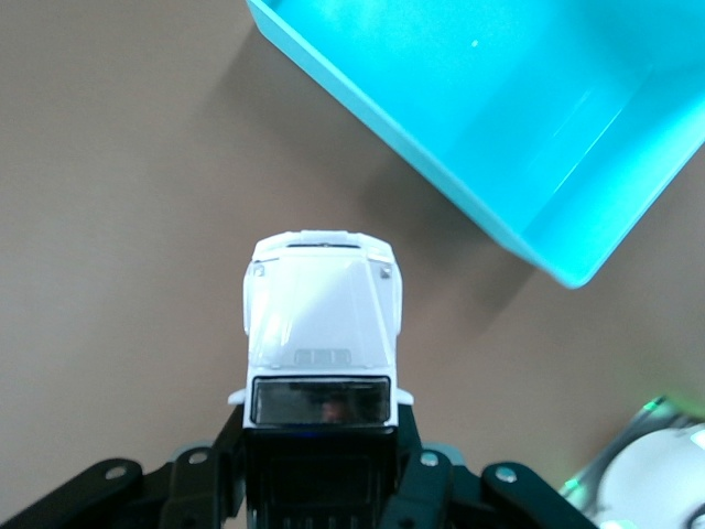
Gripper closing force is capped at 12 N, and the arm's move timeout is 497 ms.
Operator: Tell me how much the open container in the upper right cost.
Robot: I can't tell what the container cost from a photo.
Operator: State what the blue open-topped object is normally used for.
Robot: It is normally used for holding or storing things.
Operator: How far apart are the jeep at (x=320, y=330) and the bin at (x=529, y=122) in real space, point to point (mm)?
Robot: 341
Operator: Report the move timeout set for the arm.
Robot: The arm's move timeout is 497 ms.
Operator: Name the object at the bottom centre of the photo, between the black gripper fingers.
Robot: It is a white toy car with a dark windscreen.
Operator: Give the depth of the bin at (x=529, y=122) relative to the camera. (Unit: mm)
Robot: 392
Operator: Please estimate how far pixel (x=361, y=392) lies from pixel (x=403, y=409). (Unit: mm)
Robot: 20
